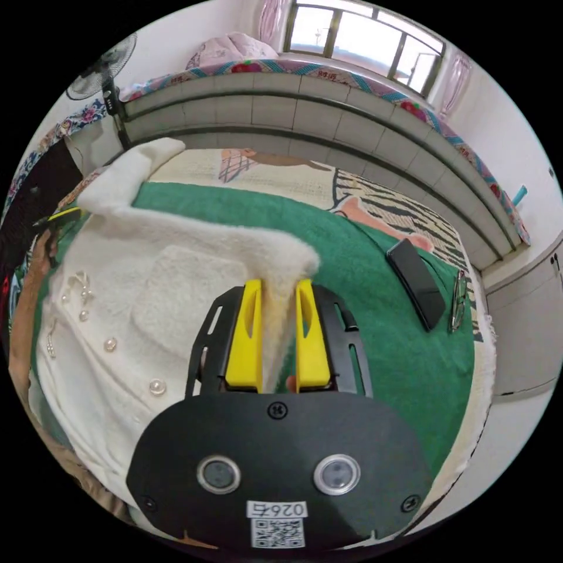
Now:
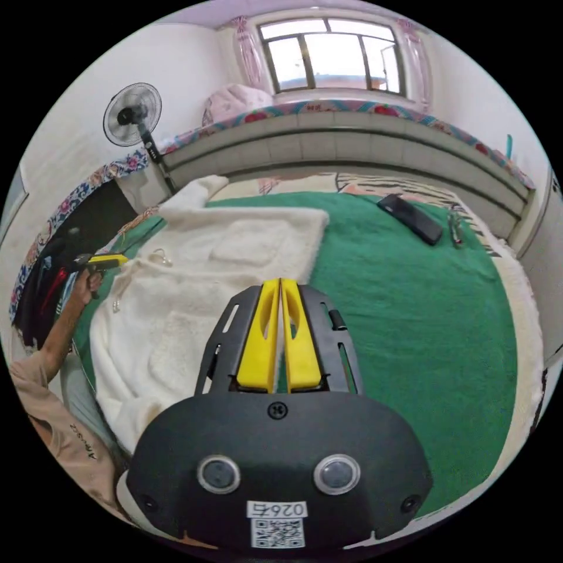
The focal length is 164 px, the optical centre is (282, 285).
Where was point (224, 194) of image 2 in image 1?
[170, 172]
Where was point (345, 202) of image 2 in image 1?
[343, 240]
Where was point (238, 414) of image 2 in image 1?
on the gripper
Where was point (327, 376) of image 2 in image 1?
on the gripper
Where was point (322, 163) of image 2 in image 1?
[314, 140]
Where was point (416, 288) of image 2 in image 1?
[391, 400]
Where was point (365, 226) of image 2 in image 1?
[362, 297]
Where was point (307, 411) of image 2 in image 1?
on the gripper
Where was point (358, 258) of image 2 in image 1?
hidden
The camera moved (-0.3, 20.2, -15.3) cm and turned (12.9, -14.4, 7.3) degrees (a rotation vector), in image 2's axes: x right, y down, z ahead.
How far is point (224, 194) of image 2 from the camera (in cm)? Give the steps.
Match in image 1: (170, 172)
Lens distortion: too large to triangulate
Depth by eye ≈ 68.4 cm
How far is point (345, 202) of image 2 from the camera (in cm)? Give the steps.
Match in image 1: (343, 240)
Lens distortion: too large to triangulate
Depth by eye ≈ 42.8 cm
